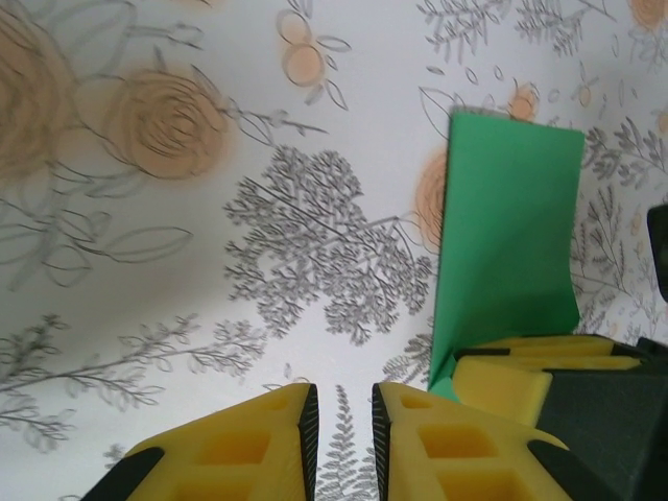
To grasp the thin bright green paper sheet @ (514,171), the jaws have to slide right.
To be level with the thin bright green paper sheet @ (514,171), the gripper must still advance 0.10 metres.
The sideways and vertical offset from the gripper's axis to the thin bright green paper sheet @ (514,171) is 0.07 metres right and 0.03 metres up.
